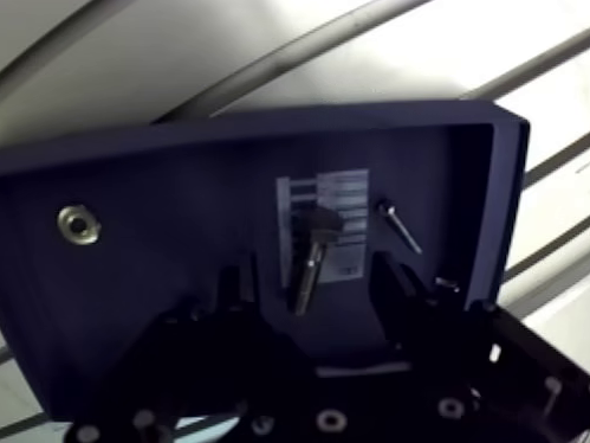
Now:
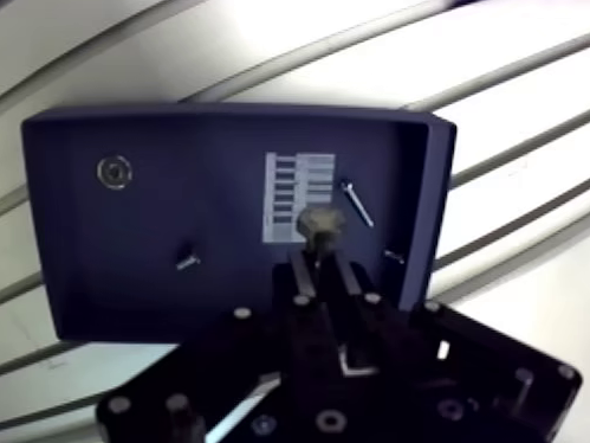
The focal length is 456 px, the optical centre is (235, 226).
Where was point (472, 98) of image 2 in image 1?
[538, 78]
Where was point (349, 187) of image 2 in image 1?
[390, 211]
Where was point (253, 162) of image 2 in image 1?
[260, 193]
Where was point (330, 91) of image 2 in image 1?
[357, 85]
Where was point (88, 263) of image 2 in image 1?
[70, 329]
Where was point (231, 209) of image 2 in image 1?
[237, 253]
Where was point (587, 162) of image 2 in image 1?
out of view
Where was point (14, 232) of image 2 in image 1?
out of view
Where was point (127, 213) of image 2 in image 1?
[105, 271]
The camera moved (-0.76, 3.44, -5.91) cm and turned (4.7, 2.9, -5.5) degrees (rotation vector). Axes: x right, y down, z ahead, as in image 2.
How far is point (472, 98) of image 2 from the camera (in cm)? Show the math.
Same point in image 1: (538, 78)
Lens distortion: too large to triangulate
Depth ≈ 22.6 cm
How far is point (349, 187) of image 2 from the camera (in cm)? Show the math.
Same point in image 1: (390, 211)
Lens distortion: too large to triangulate
Depth ≈ 23.4 cm
